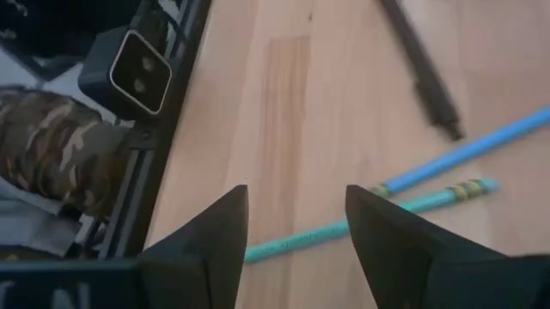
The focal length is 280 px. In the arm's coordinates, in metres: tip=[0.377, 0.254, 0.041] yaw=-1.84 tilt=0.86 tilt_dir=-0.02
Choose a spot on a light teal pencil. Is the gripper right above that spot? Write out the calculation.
Light teal pencil: at (474, 188)
Spot straight below the gripper: (317, 224)
Gap right in the image ≈ 0.079 m
Gap up in the image ≈ 0.012 m
Image right, in the arm's axes = (cos(yaw), sin(yaw)) = (cos(-1.84), sin(-1.84)) = (-0.266, -0.964)
Image up, in the arm's axes = (-sin(yaw), cos(yaw)) = (0.964, -0.266)
Move = gap right × image right + gap up × image up = 0.079 × (-0.266, -0.964) + 0.012 × (0.964, -0.266) = (-0.009, -0.079) m
Goal = tip + move = (0.377, 0.254) + (-0.009, -0.079) = (0.368, 0.175) m
Distance to move = √((-0.009)² + (-0.079)²) = 0.080 m
Lined up (within 0.02 m)? 0.080 ≥ 0.02, so no
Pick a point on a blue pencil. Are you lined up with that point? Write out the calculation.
Blue pencil: at (529, 124)
Spot straight below the gripper: (317, 224)
Gap right in the image ≈ 0.112 m
Gap up in the image ≈ 0.043 m
Image right, in the arm's axes = (cos(yaw), sin(yaw)) = (cos(-1.84), sin(-1.84)) = (-0.266, -0.964)
Image up, in the arm's axes = (-sin(yaw), cos(yaw)) = (0.964, -0.266)
Move = gap right × image right + gap up × image up = 0.112 × (-0.266, -0.964) + 0.043 × (0.964, -0.266) = (0.012, -0.119) m
Goal = tip + move = (0.377, 0.254) + (0.012, -0.119) = (0.389, 0.135) m
Distance to move = √(0.012² + (-0.119)²) = 0.120 m
Lined up (within 0.02 m)? 0.120 ≥ 0.02, so no
